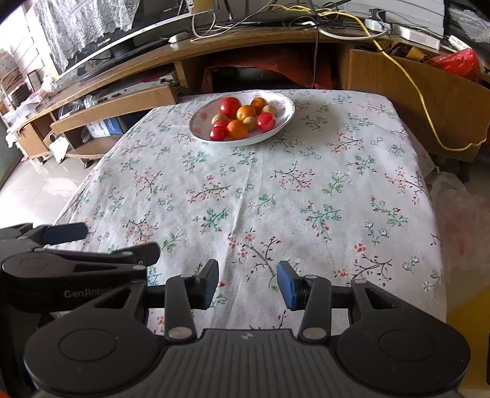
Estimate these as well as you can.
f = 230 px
Input: i wonder if the orange seen at 237,129 is wider than 2 centimetres
Output: Yes
Input: What depth would a depth sensor at the camera report for the orange seen at 237,129? Roughly is fine. Write numbers in words.
Output: Thirty-three centimetres
Input: Distance of the small tan round fruit seen at 268,108 from the lens? Roughly is fine. Write numbers in words.
Output: Thirty-six centimetres
